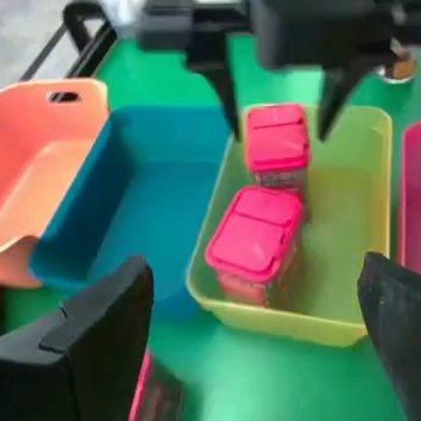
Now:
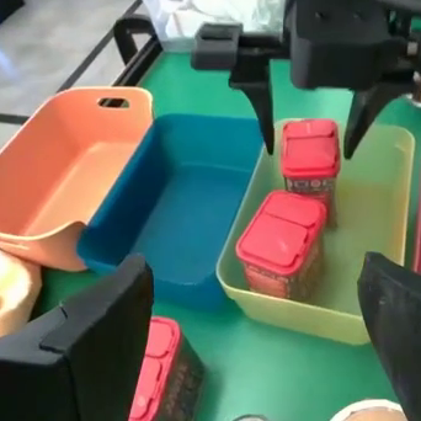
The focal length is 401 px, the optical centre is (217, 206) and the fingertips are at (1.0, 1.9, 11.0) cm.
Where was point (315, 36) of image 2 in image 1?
[285, 4]
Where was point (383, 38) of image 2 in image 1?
[362, 3]
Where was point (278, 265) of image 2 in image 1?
[254, 271]
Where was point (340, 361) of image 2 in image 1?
[324, 369]
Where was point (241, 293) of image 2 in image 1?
[216, 304]
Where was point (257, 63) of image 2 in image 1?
[216, 40]
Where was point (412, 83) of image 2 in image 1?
[391, 53]
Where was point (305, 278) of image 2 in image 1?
[284, 281]
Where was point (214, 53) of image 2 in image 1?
[165, 31]
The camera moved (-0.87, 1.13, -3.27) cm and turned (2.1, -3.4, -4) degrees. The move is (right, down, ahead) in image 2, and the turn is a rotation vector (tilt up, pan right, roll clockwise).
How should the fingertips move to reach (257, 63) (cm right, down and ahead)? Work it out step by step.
In image 1: (216, 40)
Lens distortion: small
Corrected for the turn = (216, 40) rotated by (-2.1, 3.4, 4) degrees = (251, 58)
Parallax in x = 251 - 257 = -6 px, too small to triangulate
Depth by eye: about 27.4 cm
Right of the camera = (x - centre x) * depth / focal length = (257 - 217) * 27.4 / 401 = 2.7 cm
Down from the camera = (y - centre y) * depth / focal length = (63 - 206) * 27.4 / 401 = -9.8 cm
Offset = (right, down, depth) - fingertips = (2.7, -9.8, 27.4) - (1.0, 1.9, 11.0) = (1.7, -11.7, 16.4) cm
If I closed now, would that point be between the fingertips? no
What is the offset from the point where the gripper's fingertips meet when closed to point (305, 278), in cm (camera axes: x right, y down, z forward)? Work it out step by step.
In image 1: (284, 281)
Lens distortion: small
Corrected for the turn = (284, 281) rotated by (-2.1, 3.4, 4) degrees = (303, 303)
Parallax in y = 303 - 278 = 25 px
Pixels from centre = 303 - 206 = 97 px
Depth = (focal length * move down - pixels from centre * move ahead) / parallax = (401 * 1.13 - 97 * (-3.27)) / 25 = (453.13 - (-317.19)) / 25 = 770.32 / 25 = 30.8 cm
Right of the camera = (x - centre x) * depth / focal length = (305 - 217) * 30.8 / 401 = 6.8 cm
Down from the camera = (y - centre y) * depth / focal length = (278 - 206) * 30.8 / 401 = 5.5 cm
Offset = (right, down, depth) - fingertips = (6.8, 5.5, 30.8) - (1.0, 1.9, 11.0) = (5.8, 3.6, 19.8) cm
If I closed now, would that point be between the fingertips? no
